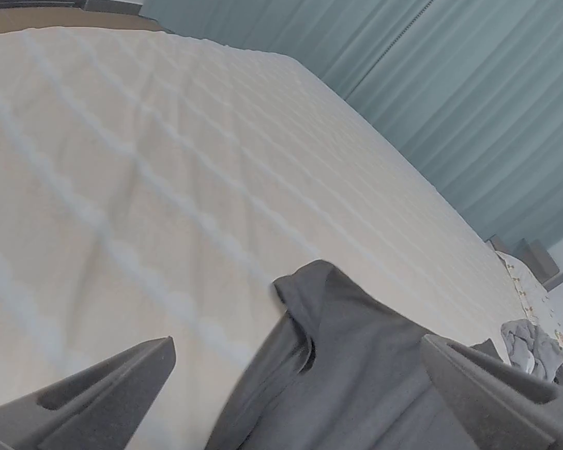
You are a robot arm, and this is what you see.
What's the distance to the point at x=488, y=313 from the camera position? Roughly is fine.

approx. 0.56 metres

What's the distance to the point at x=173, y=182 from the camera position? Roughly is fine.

approx. 0.25 metres

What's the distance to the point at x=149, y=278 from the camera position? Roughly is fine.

approx. 0.18 metres

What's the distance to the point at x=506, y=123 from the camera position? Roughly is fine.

approx. 1.09 metres

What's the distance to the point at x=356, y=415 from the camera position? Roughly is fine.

approx. 0.20 metres

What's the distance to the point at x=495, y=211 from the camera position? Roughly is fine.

approx. 1.34 metres

